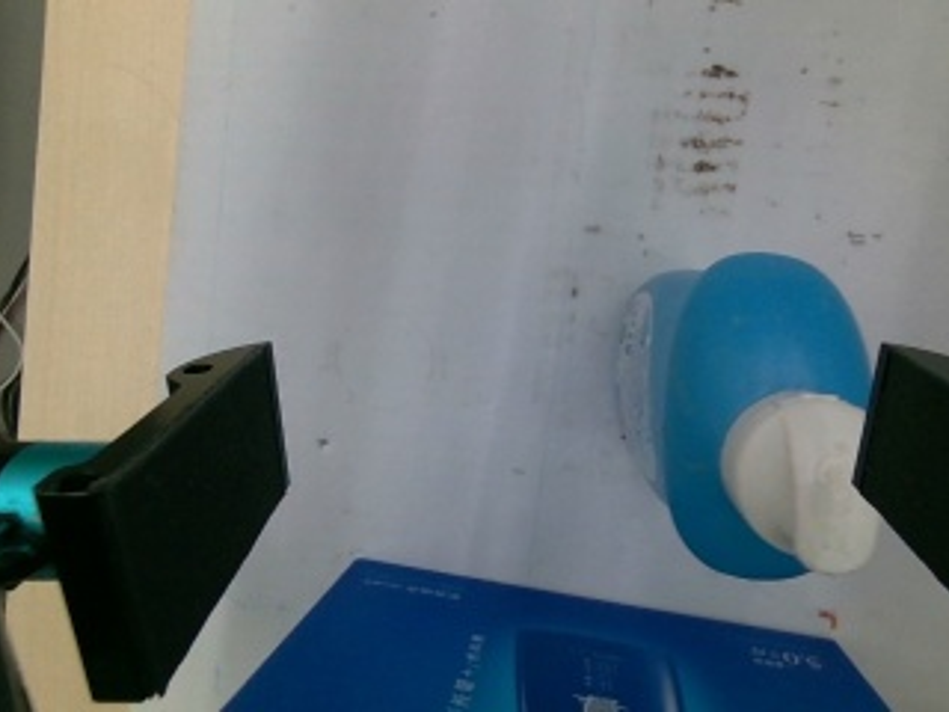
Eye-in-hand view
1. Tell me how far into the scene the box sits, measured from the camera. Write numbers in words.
Two hundred sixty-one millimetres
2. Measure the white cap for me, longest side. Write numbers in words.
Thirty-five millimetres
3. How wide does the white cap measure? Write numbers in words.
Twenty-three millimetres
